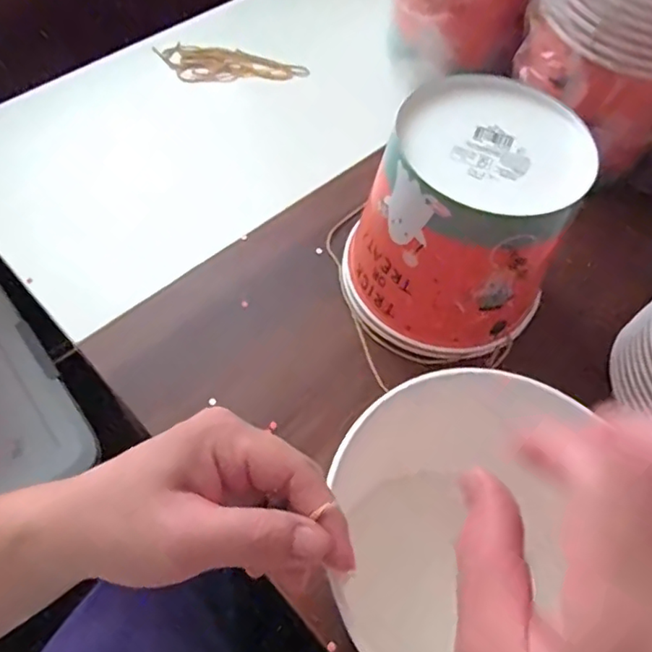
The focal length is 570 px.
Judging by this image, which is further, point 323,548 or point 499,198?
point 499,198

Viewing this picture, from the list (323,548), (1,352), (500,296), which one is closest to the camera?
(323,548)

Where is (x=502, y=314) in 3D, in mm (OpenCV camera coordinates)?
(132, -8, 434)

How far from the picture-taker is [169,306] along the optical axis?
46.1cm

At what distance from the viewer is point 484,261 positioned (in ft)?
1.22

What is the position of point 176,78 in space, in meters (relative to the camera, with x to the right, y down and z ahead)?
(-0.163, -0.268, 0.628)

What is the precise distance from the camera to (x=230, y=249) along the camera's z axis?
0.50 meters

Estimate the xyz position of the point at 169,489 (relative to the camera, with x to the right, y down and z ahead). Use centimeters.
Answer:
(-6.0, 6.3, 21.7)

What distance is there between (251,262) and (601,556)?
0.40 metres

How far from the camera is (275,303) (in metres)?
0.48

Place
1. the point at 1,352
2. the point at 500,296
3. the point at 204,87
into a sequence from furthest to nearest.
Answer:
the point at 1,352 > the point at 204,87 > the point at 500,296

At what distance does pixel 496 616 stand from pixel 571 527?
0.04m

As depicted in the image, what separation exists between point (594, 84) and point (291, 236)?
0.863 feet

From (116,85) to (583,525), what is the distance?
0.63 metres

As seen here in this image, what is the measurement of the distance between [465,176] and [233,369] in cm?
22.4

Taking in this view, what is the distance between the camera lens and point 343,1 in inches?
27.86

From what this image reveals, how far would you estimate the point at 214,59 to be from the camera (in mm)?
642

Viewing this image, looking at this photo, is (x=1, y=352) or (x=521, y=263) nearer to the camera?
(x=521, y=263)

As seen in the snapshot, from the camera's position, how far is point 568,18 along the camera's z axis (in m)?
0.45

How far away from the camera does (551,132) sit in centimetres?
39.7

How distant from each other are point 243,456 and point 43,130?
0.51 metres

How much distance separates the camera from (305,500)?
228mm

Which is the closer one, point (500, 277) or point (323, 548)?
point (323, 548)
